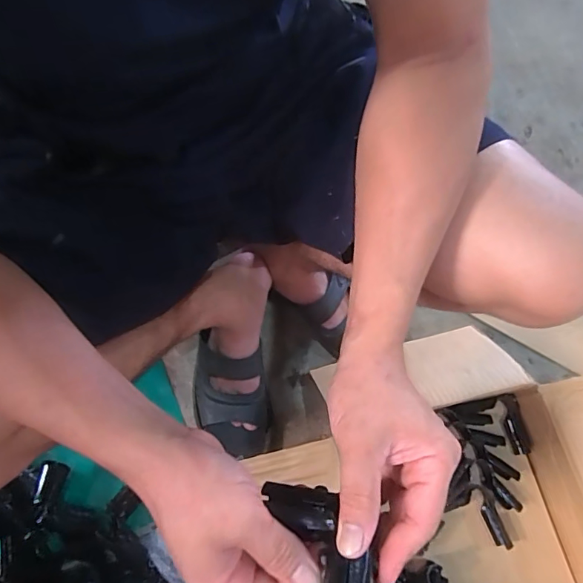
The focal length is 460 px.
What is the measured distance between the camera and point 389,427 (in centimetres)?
29.3

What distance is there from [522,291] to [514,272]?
0.055 feet

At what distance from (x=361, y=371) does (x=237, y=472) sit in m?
0.104

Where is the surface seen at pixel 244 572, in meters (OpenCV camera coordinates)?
(-0.029, 0.173, 0.285)

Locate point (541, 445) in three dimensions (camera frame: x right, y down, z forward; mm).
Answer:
(333, 204, 613)

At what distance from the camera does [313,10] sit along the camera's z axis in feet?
1.465

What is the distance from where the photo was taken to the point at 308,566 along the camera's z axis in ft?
0.933

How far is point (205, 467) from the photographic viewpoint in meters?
0.283

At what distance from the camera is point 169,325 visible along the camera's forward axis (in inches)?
20.39

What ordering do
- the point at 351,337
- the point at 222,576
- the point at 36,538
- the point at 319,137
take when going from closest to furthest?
1. the point at 222,576
2. the point at 351,337
3. the point at 319,137
4. the point at 36,538

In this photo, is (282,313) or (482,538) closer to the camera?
(482,538)

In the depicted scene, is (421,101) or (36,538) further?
(36,538)

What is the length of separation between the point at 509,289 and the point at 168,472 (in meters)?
0.290

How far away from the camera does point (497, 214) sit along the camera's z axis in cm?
37.4

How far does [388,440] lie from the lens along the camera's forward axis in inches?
11.47

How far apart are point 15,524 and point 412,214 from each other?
615 millimetres

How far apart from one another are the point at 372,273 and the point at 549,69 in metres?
0.949

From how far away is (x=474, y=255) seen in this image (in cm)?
38.2

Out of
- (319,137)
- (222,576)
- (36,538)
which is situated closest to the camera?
(222,576)

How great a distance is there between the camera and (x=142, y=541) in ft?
1.996

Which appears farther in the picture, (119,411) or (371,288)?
(371,288)

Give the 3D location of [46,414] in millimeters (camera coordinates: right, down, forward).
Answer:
(-155, 78, 291)

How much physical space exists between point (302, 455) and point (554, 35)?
1087 millimetres
